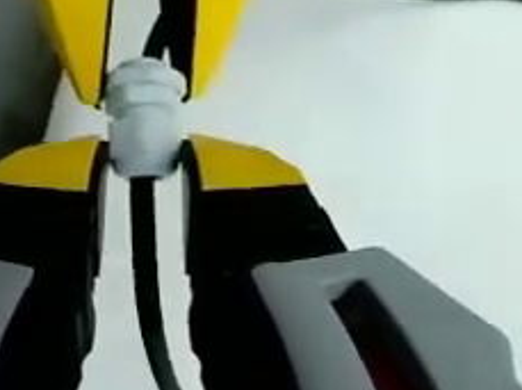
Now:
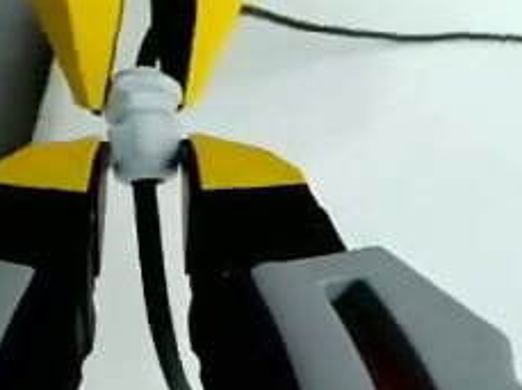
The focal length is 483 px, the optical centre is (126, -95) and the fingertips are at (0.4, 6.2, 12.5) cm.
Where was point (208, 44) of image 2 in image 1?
[215, 27]
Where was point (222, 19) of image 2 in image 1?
out of view
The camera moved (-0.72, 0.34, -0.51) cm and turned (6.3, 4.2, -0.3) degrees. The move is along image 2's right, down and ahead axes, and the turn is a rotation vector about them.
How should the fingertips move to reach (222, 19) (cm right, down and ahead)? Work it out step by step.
In image 1: out of view, so can't triangulate
Depth ≈ 14.3 cm
Right of the camera = (x − centre x) × depth / focal length = (222 − 126) × 14.3 / 483 = 2.8 cm
Down from the camera = (y − centre y) × depth / focal length = (19 − (-95)) × 14.3 / 483 = 3.4 cm
From the fingertips = (right, down, depth) − fingertips = (2.8, 3.4, 14.3) − (0.4, 6.2, 12.5) = (2.4, -2.8, 1.8) cm
Would closing now pinch that exact spot? no
